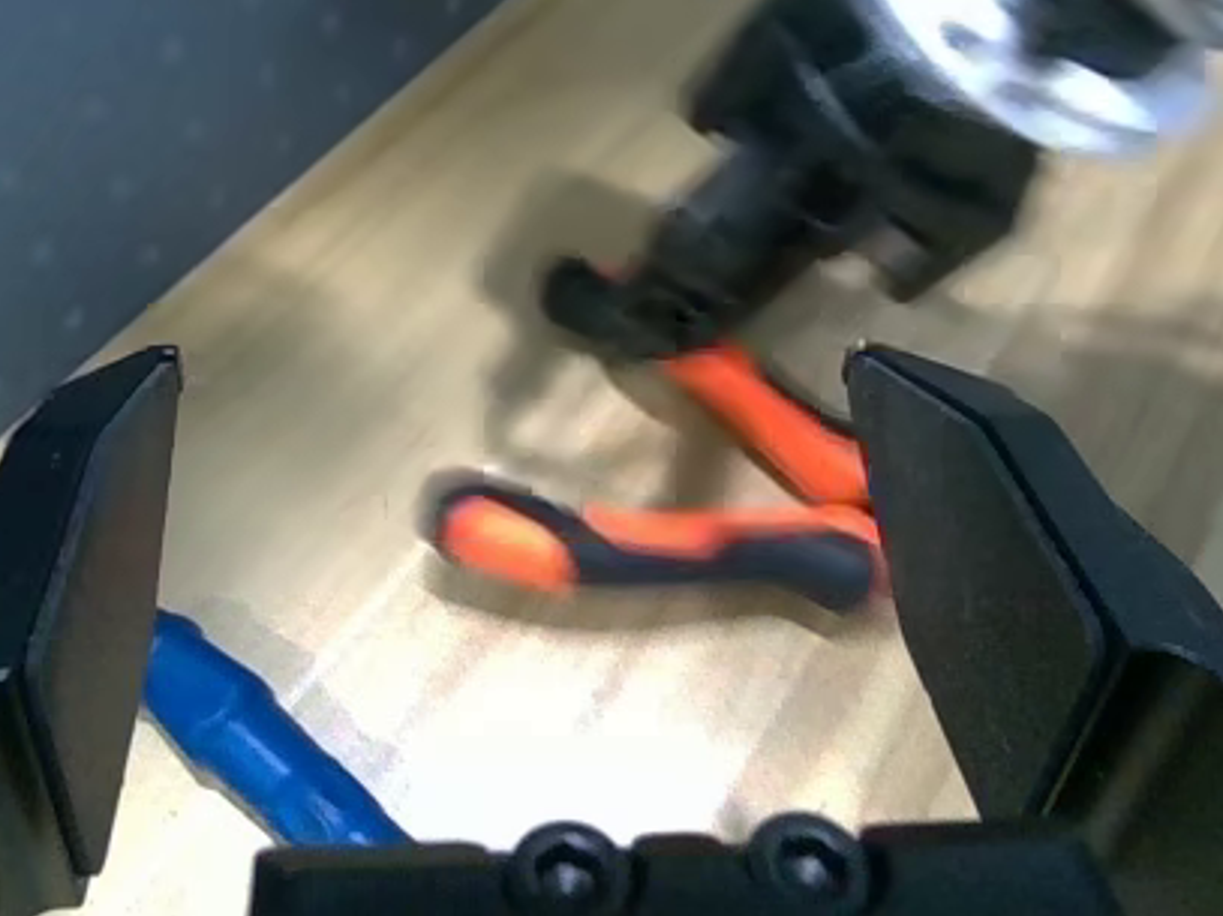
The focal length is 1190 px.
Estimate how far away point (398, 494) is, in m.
0.292
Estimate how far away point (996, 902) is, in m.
0.060
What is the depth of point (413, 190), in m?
0.350
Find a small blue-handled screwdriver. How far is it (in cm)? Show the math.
Location: (205, 698)
Edge pixels: (223, 782), (291, 718)
Size in pixels = sqrt((291 - 223)^2 + (782 - 718)^2) = 93 px
Actual size ≈ 1.8 cm
Depth = focal length * actual size / size in pixels = 1190 * 1.8 / 93 = 23.0 cm
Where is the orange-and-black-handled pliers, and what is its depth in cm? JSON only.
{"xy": [488, 524], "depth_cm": 26.4}
